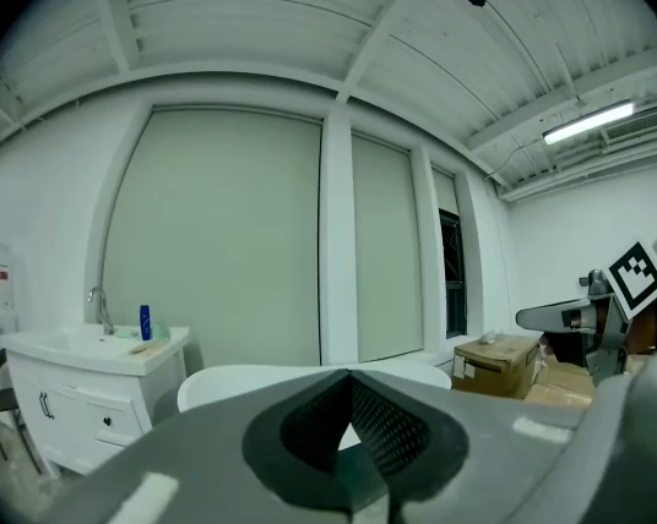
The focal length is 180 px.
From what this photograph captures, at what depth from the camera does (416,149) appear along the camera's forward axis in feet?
5.639

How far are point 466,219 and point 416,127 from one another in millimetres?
1224

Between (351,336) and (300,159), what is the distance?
137.8 cm

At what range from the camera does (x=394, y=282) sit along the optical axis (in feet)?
4.819

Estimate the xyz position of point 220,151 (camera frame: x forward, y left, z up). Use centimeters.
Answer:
(120.2, 81.3, 83.2)

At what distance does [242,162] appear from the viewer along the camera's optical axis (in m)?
1.245

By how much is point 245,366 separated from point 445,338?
5.117 feet

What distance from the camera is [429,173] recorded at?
162.8 cm

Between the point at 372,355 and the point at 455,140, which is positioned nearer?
the point at 372,355

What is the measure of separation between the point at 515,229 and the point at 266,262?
3704mm

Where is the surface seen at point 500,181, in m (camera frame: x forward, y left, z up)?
(2.074, -2.597, 1.316)

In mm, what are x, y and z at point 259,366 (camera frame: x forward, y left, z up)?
(879, 380, -550)

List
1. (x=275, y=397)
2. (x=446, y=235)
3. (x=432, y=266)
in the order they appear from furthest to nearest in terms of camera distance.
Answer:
(x=446, y=235) > (x=432, y=266) > (x=275, y=397)

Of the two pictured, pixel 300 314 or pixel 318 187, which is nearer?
pixel 300 314

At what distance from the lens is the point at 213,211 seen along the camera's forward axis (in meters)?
1.132

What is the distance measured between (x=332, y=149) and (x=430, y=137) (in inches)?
52.86

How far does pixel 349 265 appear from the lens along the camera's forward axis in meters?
1.211

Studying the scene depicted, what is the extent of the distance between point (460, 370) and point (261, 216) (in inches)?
70.85

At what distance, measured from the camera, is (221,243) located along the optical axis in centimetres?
111.8

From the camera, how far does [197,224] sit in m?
1.085

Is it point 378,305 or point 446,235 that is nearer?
point 378,305

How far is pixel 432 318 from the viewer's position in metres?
1.433

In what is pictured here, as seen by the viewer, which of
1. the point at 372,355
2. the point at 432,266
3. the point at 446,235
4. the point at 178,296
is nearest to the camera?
the point at 178,296
